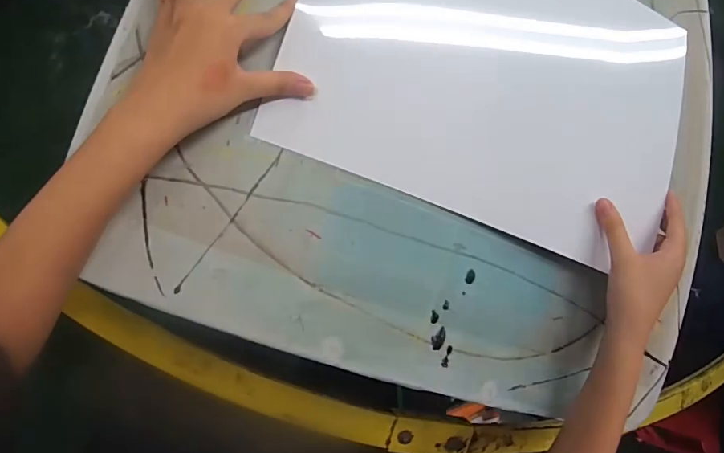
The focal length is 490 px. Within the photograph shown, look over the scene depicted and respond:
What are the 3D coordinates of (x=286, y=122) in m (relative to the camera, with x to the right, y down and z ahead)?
(-0.053, -0.074, 0.345)

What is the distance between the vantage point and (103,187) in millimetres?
258

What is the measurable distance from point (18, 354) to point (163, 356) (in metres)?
0.212

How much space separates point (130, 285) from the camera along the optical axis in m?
0.318

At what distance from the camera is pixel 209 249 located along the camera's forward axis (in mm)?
329

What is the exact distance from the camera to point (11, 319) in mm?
229

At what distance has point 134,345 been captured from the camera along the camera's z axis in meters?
0.440

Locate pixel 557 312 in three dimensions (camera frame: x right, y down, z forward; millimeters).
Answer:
(173, 73, 402)

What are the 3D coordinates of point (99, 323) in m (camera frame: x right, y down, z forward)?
(-0.255, 0.099, 0.430)

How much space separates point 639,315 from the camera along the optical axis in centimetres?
34.0

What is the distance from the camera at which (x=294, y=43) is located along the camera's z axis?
340 mm

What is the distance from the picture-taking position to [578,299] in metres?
0.406

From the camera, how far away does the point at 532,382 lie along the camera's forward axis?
394 mm
